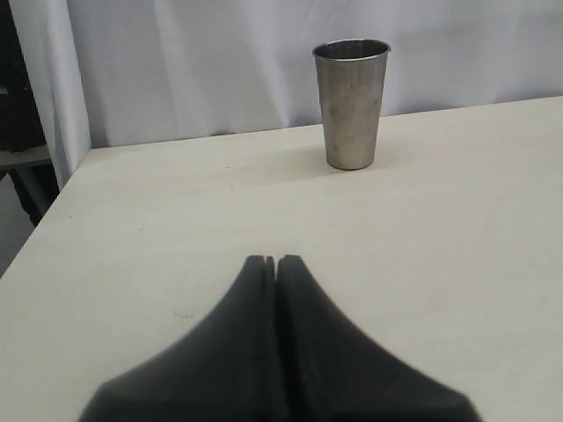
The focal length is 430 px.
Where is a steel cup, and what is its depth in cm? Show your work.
Position in the image: (352, 103)
Edge pixels: (351, 40), (351, 170)
Apparent size = 170 − 40 = 130 px
Physical size ≈ 16.0 cm
Depth = focal length × physical size / apparent size = 430 × 16.0 / 130 = 52.9 cm
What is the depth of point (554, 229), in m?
0.41
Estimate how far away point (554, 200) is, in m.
0.45
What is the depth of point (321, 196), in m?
0.51
